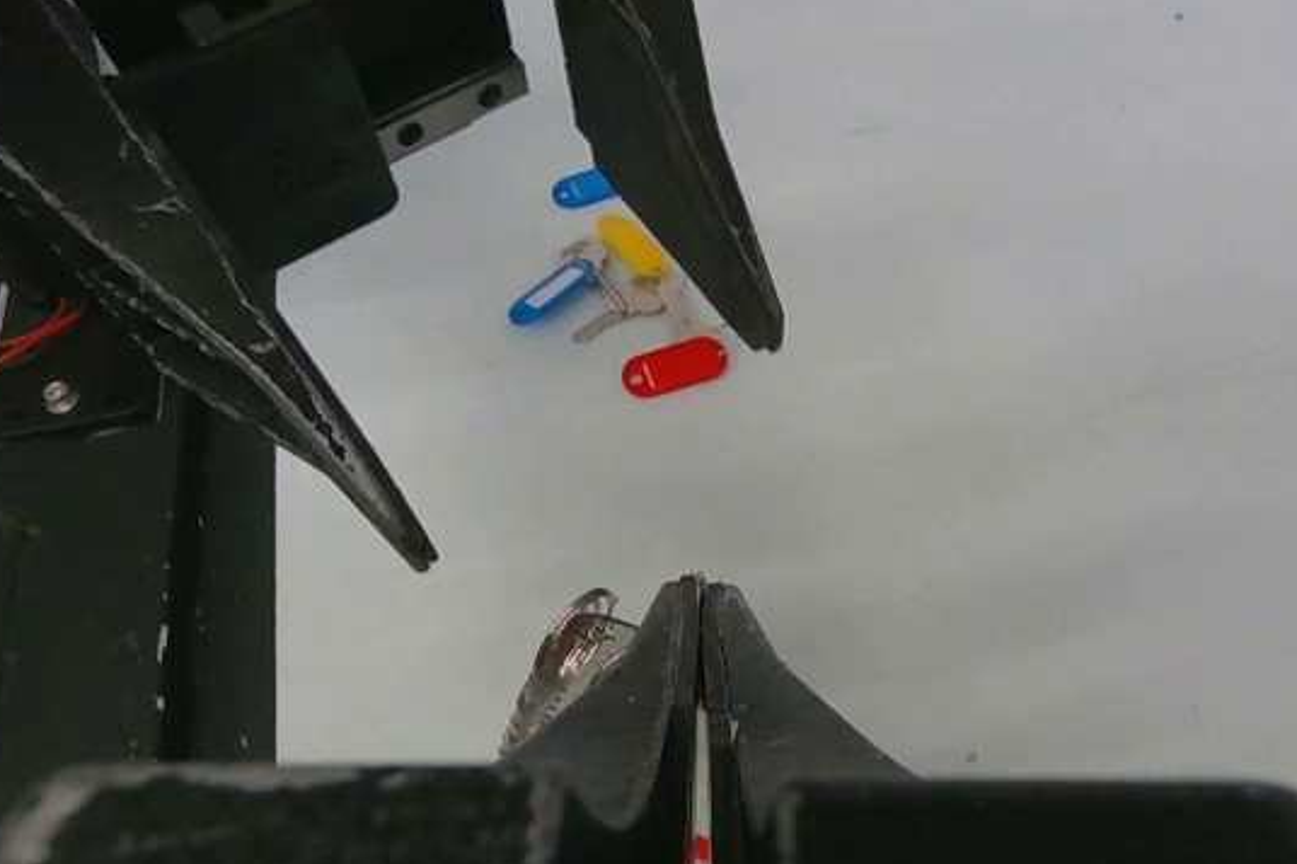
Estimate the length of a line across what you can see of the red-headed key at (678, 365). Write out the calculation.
True size ≈ 4.7 cm
Edge pixels: (626, 383), (725, 350)
Size in pixels = √((725 - 626)² + (383 - 350)²) = 104 px
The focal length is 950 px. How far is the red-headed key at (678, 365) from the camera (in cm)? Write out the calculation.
Depth = focal length · true size / size in pixels = 950 · 4.7 / 104 = 42.9 cm
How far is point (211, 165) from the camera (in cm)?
17.5
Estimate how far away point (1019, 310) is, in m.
0.450
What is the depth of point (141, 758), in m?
0.342
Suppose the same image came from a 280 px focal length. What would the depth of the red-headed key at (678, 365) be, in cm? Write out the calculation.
Depth = focal length · true size / size in pixels = 280 · 4.7 / 104 = 12.7 cm
